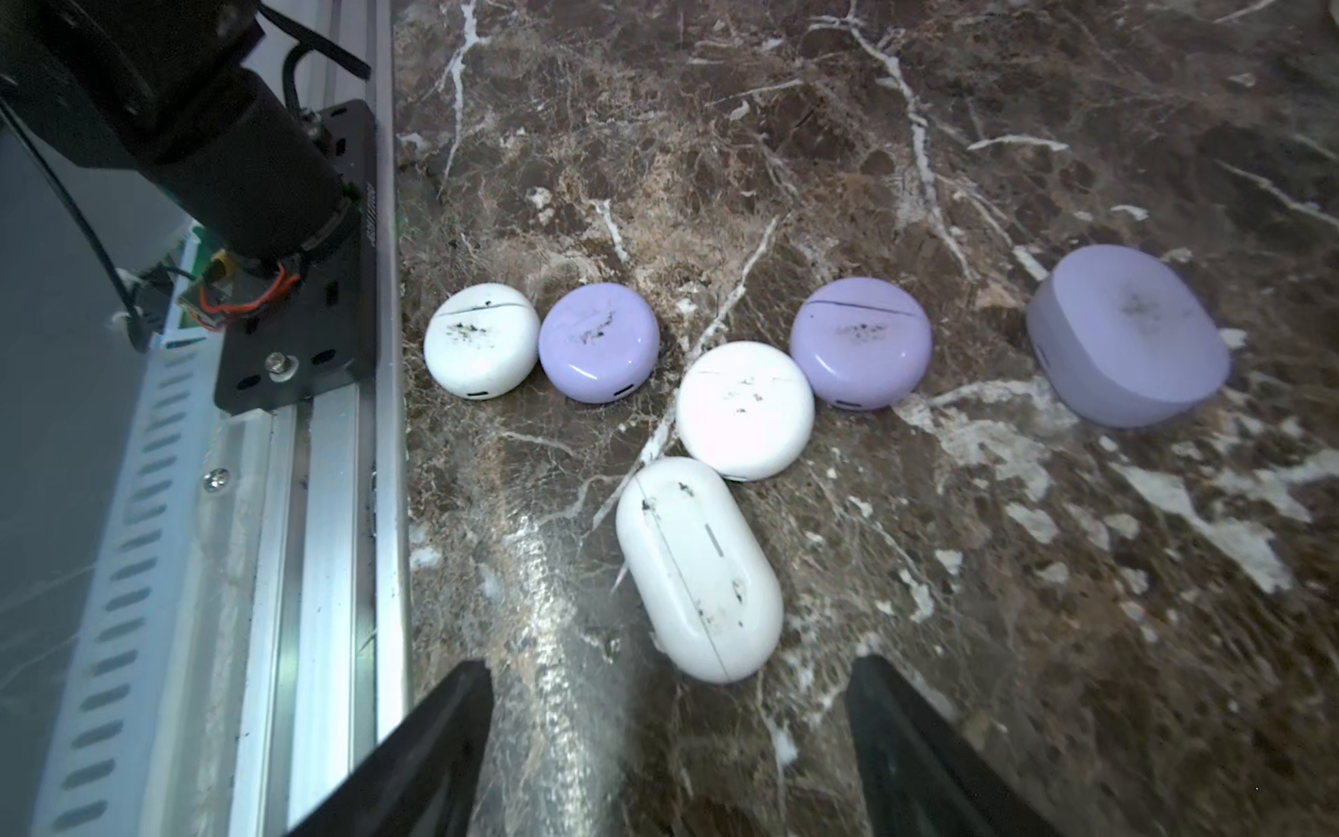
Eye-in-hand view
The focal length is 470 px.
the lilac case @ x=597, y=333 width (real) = 1.9 inches
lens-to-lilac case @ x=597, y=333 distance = 7.2 inches
